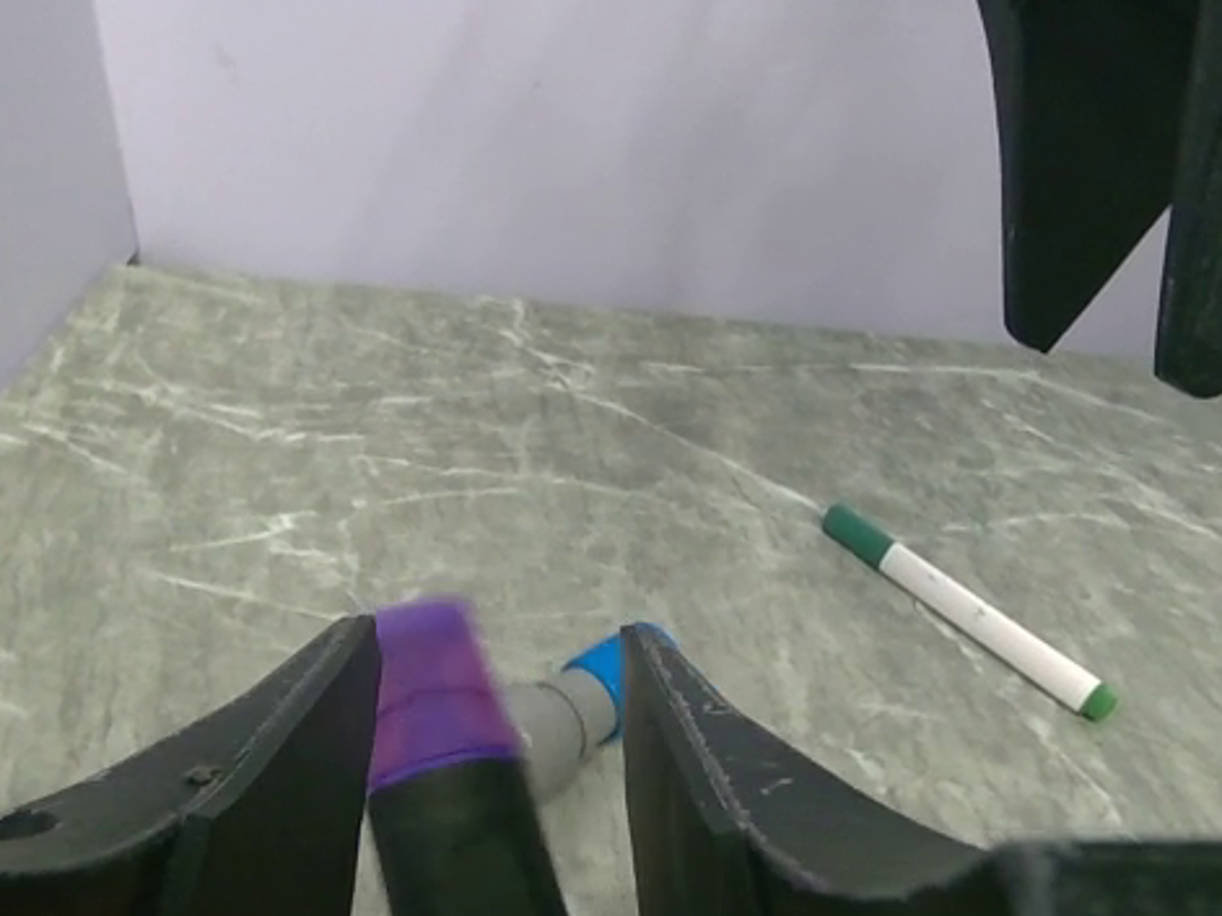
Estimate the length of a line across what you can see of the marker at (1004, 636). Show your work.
Actual size ≈ 12.2 cm
Edges: (829, 512), (1110, 712)
Apparent size = √((1110 - 829)² + (712 - 512)²) = 345 px
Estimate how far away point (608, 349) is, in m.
0.513
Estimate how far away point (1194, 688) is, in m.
0.355
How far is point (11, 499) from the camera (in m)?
0.385
